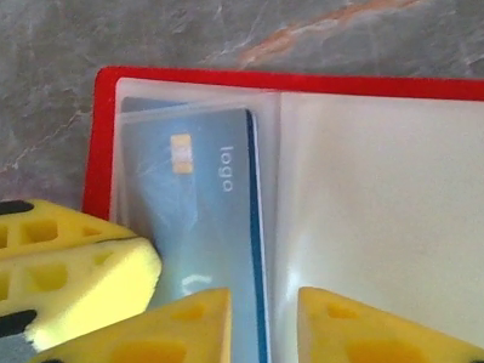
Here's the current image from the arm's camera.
Would moving the gripper 0.9 inches in its pointing direction leave it still before the blue card at (191, 191)? Answer yes or no. yes
Relative to the gripper, is the blue card at (191, 191) on the left? Answer yes or no. yes
